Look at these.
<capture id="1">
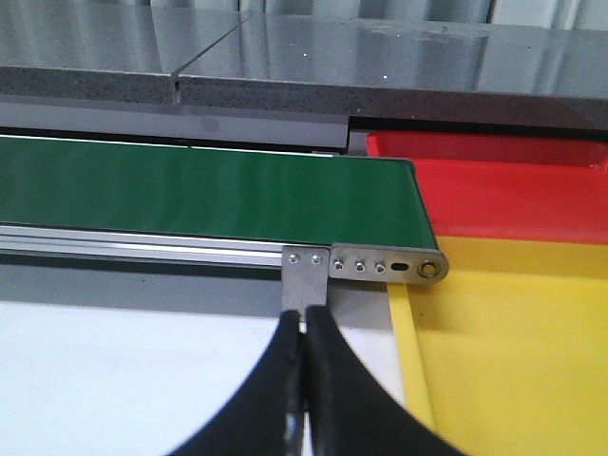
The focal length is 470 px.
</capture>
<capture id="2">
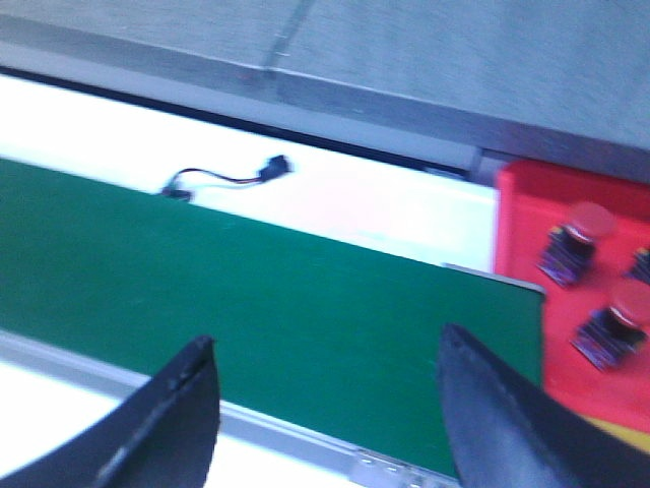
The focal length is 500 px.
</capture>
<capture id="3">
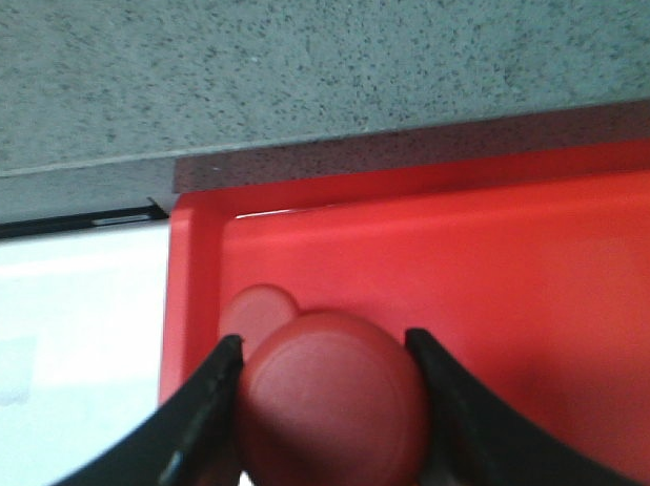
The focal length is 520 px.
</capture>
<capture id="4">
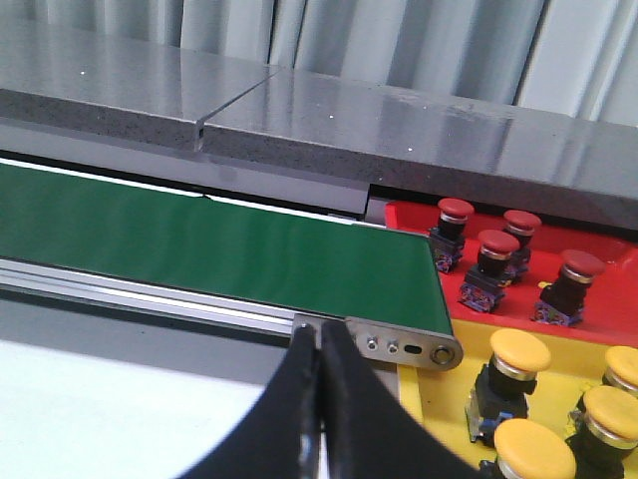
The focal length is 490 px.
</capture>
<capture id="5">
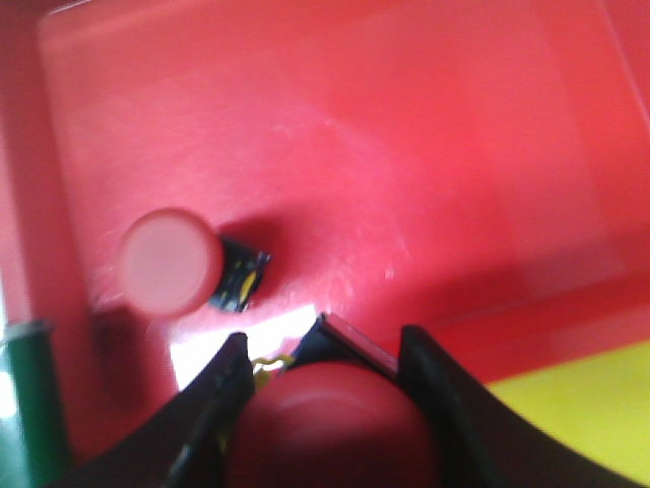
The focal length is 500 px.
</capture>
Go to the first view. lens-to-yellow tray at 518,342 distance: 340mm
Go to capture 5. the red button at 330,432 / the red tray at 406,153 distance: 183mm
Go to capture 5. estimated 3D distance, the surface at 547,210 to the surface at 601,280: 39mm
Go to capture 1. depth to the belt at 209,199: 372mm
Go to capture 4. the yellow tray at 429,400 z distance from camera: 366mm
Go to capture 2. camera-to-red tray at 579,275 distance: 450mm
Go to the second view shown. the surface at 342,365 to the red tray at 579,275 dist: 248mm
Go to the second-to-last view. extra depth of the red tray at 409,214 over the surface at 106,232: 251mm
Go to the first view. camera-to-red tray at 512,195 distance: 537mm
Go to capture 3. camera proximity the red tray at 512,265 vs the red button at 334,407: the red button
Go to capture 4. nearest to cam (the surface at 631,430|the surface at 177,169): the surface at 631,430
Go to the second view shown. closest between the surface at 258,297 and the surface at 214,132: the surface at 258,297
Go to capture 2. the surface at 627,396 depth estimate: 399mm
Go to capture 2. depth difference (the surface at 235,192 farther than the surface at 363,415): 208mm
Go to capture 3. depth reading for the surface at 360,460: 84mm
